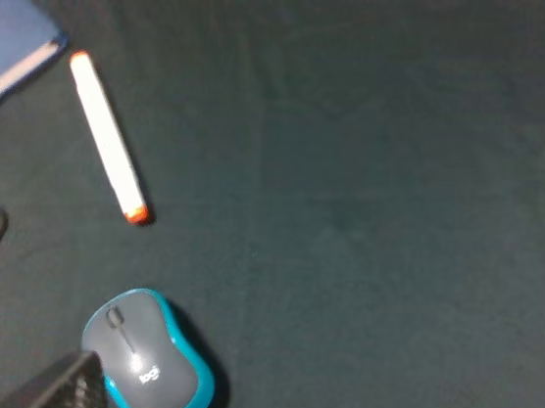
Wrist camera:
Input: What distance separates the pen from the camera?
A. 17.2 inches
B. 9.0 inches
C. 4.7 inches
Output: A
Input: What distance separates the mouse from the camera?
A. 13.8 inches
B. 7.8 inches
Output: A
Input: distance from the mouse located at column 148, row 361 to the pen located at column 109, row 137?
A. 3.6 inches
B. 6.9 inches
Output: B
Input: Tell me the width of the pen in the real world.
A. 0.8 inches
B. 1.6 inches
Output: A
